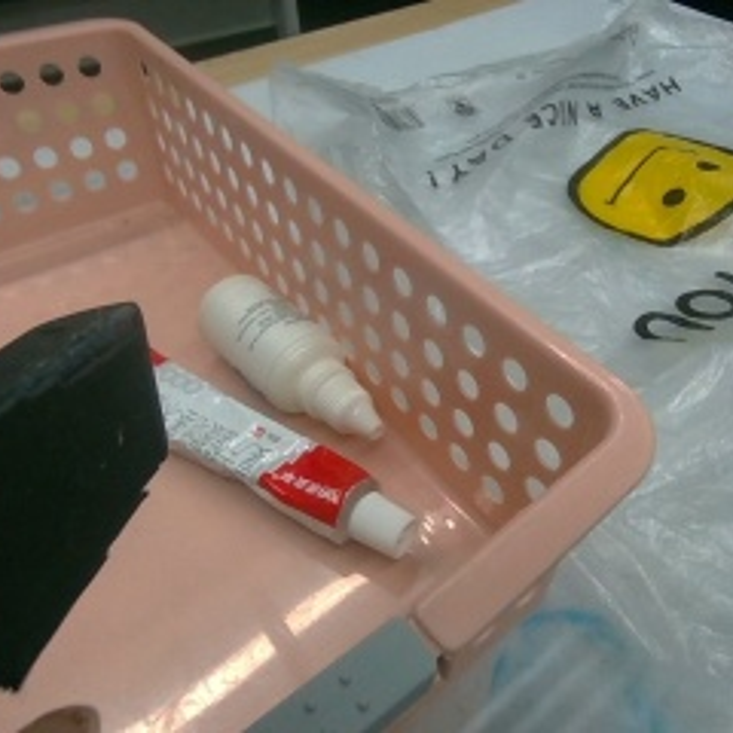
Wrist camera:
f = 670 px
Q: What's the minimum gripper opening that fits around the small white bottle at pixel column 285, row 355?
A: The span of the small white bottle at pixel column 285, row 355 from edge to edge is 0.029 m.
